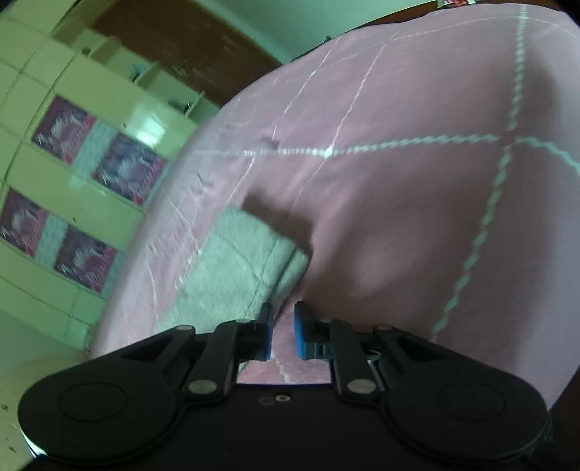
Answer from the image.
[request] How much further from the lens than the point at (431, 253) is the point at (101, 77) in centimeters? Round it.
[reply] roughly 119cm
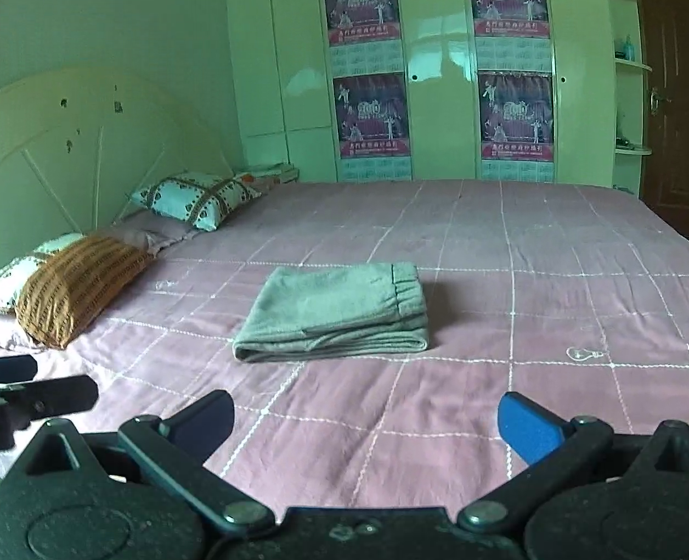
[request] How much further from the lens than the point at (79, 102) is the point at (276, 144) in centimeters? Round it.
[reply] roughly 110cm
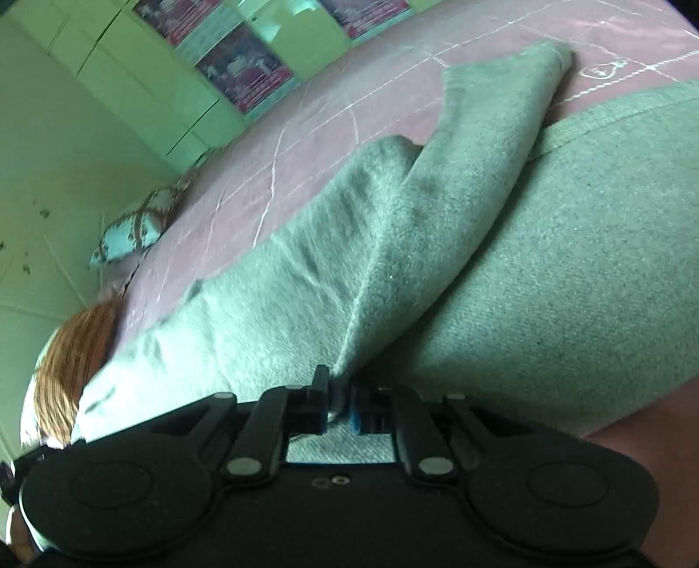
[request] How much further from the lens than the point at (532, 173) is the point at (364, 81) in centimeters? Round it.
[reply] roughly 34cm
